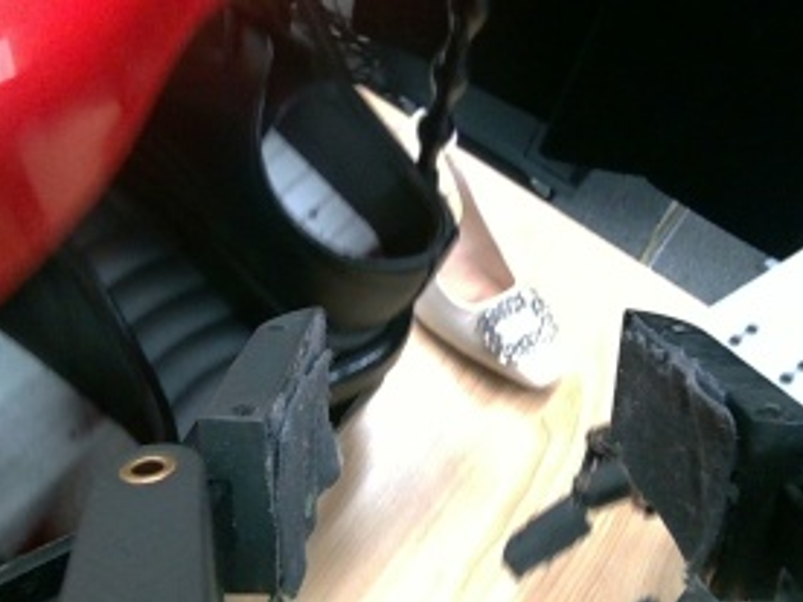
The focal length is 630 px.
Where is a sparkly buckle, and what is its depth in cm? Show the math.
Position in the image: (516, 324)
Edges: (499, 300), (533, 351)
Span in pixels = sqrt((533 - 499)^2 + (351 - 300)^2) = 61 px
Physical span: about 4.1 cm
Depth = focal length * physical span / span in pixels = 630 * 4.1 / 61 = 42.3 cm
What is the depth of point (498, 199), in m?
0.555
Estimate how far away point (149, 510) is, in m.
0.064
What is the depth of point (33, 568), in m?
0.067
